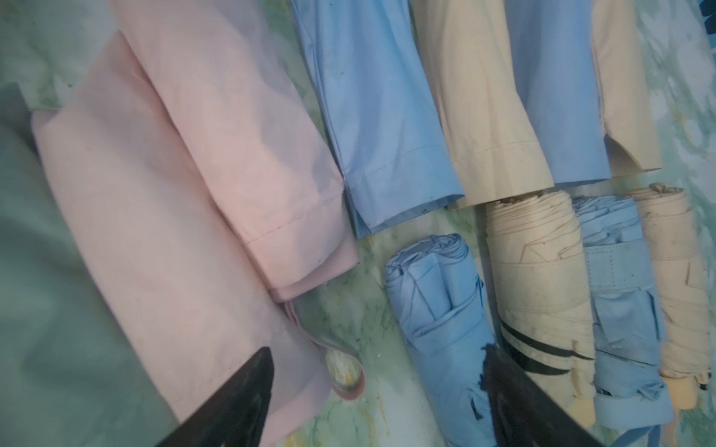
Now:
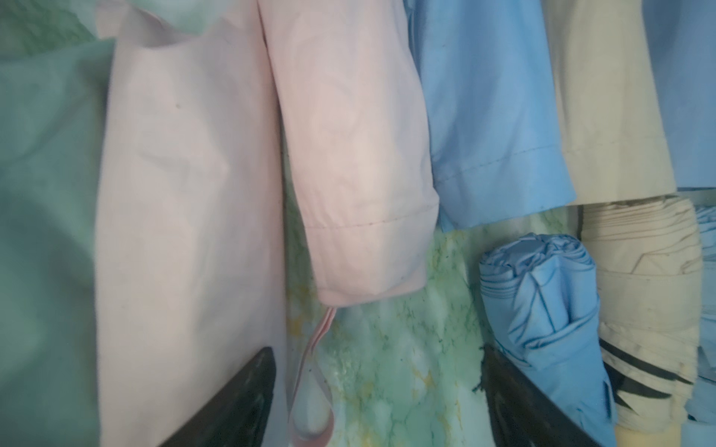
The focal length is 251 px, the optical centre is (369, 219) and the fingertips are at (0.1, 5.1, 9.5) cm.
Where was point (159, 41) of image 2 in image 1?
[52, 114]
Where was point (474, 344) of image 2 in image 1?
[393, 340]
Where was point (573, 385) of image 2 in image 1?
[460, 369]
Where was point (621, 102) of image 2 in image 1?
[488, 115]
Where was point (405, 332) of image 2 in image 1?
[323, 334]
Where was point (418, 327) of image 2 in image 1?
[336, 329]
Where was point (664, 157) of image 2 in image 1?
[534, 158]
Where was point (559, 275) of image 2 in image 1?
[437, 269]
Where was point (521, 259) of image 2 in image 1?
[408, 258]
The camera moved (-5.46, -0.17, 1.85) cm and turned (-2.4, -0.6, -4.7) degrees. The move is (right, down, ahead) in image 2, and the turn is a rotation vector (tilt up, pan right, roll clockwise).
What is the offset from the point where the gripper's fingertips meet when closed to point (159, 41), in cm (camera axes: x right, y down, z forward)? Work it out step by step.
In image 1: (52, 114)
Lens distortion: small
With the camera's turn undone = (52, 114) rotated by (2.4, 0.6, 4.7) degrees = (62, 77)
Disparity in x = 62 − 159 = -97 px
Pixels from centre = 62 − 369 = -307 px
Depth = (focal length × move right − pixels from centre × move ahead) ÷ disparity = (251 × (-5.46) − (-307) × 1.85) ÷ (-97) = (-1370.46 − (-567.95)) ÷ (-97) = -802.51 ÷ (-97) = 8.3 cm
Right of the camera ≈ -7.0 cm
Down from the camera ≈ -5.5 cm
From the fingertips = (right, down, depth) − fingertips = (-7.0, -5.5, 8.3) − (0.1, 5.1, 9.5) = (-7.1, -10.6, -1.2) cm
Would the fingertips close on that exact spot? no
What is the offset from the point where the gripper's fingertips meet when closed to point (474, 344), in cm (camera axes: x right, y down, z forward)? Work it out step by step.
In image 1: (393, 340)
Lens distortion: small
With the camera's turn undone = (393, 340) rotated by (2.4, 0.6, 4.7) degrees = (386, 329)
Disparity in x = 386 − 474 = -88 px
Pixels from centre = 386 − 369 = 17 px
Depth = (focal length × move right − pixels from centre × move ahead) ÷ disparity = (251 × (-5.46) − 17 × 1.85) ÷ (-88) = (-1370.46 − 31.45) ÷ (-88) = -1401.91 ÷ (-88) = 15.9 cm
Right of the camera ≈ 6.7 cm
Down from the camera ≈ 7.4 cm
From the fingertips = (right, down, depth) − fingertips = (6.7, 7.4, 15.9) − (0.1, 5.1, 9.5) = (6.6, 2.3, 6.4) cm
Would the fingertips close on that exact spot? no
